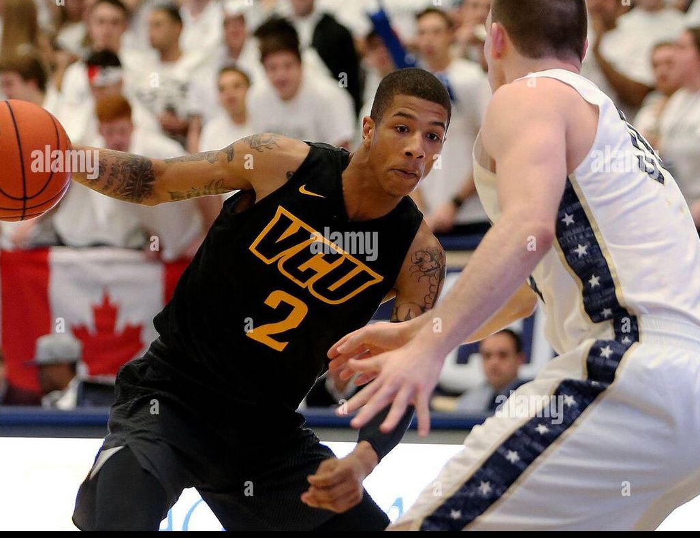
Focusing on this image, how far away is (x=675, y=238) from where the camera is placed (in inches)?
113

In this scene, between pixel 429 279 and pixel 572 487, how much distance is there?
131 centimetres

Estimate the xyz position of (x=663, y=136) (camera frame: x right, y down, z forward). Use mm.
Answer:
(1938, -818, 6550)

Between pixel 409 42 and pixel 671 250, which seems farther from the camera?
pixel 409 42

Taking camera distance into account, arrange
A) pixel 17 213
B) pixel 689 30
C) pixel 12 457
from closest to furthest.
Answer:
pixel 17 213 < pixel 12 457 < pixel 689 30

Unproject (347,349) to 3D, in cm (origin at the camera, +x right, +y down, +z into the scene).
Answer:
(-1, 23, 308)

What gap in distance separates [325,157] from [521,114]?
137 centimetres

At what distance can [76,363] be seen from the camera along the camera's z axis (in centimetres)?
701

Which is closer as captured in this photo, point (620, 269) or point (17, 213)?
point (620, 269)

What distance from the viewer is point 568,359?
2.84 metres

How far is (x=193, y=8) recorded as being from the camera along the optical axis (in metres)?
8.45

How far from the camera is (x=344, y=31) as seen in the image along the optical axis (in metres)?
7.53

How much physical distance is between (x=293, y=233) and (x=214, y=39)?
469 cm

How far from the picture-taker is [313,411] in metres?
5.36

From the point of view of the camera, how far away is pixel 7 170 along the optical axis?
374 cm

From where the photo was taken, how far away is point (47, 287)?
7.23 m

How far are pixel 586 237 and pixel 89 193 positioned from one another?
5.19m

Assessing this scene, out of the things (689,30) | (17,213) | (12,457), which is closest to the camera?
(17,213)

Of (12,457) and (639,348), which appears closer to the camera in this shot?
(639,348)

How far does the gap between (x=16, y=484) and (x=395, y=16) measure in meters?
4.45

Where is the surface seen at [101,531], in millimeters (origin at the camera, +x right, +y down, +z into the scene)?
(-804, 850, 3418)

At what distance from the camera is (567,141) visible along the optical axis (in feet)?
9.02

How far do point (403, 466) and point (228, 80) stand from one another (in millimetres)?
3655
